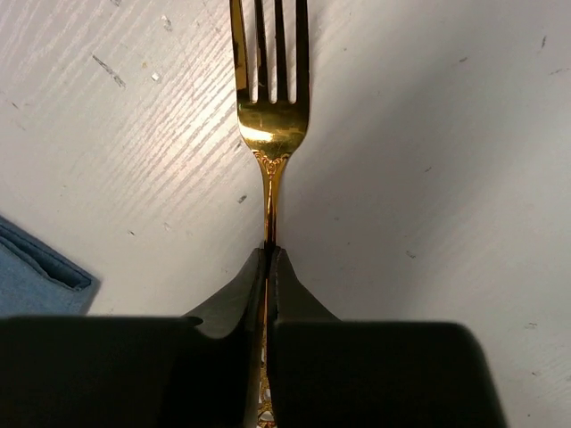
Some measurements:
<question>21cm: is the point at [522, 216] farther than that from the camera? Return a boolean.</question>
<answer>False</answer>
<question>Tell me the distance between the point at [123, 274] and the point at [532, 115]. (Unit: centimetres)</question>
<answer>About 17.8cm</answer>
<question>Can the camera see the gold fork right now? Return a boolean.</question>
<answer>True</answer>
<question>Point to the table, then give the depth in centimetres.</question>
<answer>[428, 134], 13.0cm</answer>
